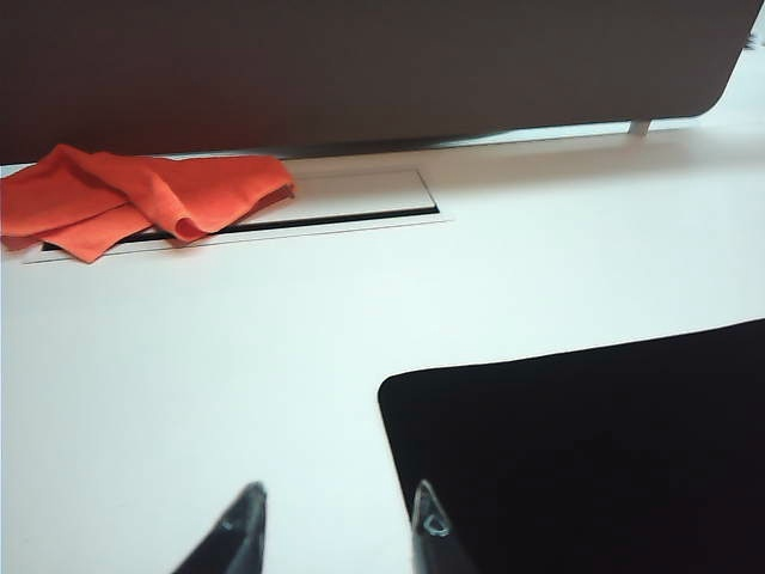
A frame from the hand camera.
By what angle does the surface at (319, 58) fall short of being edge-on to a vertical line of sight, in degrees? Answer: 7 deg
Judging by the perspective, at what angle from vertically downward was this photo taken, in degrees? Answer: 50 deg
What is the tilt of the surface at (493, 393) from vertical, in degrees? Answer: 89 deg
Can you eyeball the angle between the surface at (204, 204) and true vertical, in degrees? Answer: 86 deg
